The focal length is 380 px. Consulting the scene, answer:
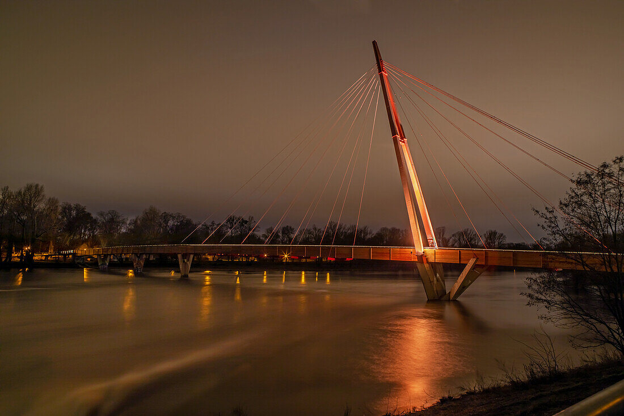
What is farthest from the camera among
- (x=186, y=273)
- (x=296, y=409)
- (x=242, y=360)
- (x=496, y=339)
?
(x=186, y=273)

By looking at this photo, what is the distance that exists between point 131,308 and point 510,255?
101ft

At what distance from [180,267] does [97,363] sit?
54.7 m

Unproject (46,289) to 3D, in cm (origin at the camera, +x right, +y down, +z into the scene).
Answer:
(-3102, 955, 4419)

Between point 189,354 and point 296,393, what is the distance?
7325 millimetres

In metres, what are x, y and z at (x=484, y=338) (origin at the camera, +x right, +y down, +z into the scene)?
(9.49, 7.17, 20.75)

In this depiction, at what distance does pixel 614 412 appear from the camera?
2875 mm

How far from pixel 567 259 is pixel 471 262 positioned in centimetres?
1428

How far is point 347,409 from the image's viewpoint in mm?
10758

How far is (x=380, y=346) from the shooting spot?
61.2 ft

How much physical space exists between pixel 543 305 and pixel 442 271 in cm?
950

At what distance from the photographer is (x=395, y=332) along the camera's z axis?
860 inches

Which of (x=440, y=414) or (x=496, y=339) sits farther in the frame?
(x=496, y=339)

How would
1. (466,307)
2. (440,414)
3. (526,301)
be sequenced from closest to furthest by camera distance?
(440,414) → (466,307) → (526,301)

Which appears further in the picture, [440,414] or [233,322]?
[233,322]

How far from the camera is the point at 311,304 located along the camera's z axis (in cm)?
3469

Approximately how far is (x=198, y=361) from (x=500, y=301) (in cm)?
3282

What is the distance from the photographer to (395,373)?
14367mm

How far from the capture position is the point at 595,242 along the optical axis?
12781 millimetres

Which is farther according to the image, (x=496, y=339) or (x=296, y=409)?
(x=496, y=339)

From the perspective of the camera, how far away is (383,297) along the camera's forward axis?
4091 cm

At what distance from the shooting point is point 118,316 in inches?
1096

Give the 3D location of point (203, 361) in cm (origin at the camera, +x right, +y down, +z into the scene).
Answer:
(-468, 662, 1627)
